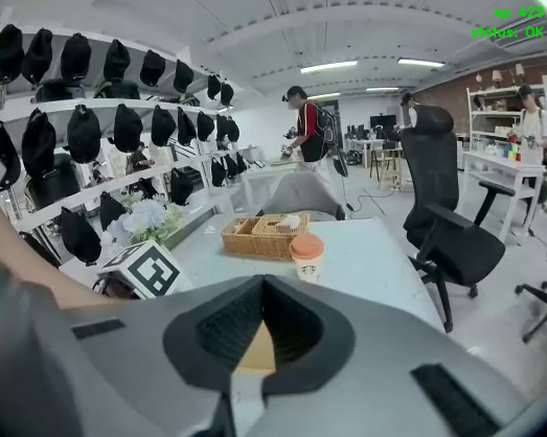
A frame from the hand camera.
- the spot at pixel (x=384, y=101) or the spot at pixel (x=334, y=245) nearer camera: The spot at pixel (x=334, y=245).
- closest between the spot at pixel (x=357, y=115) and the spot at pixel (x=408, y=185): The spot at pixel (x=408, y=185).
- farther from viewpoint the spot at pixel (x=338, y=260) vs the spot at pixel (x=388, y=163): The spot at pixel (x=388, y=163).
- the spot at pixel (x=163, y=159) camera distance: 3.3 metres.
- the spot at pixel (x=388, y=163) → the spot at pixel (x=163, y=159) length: 5.4 metres.
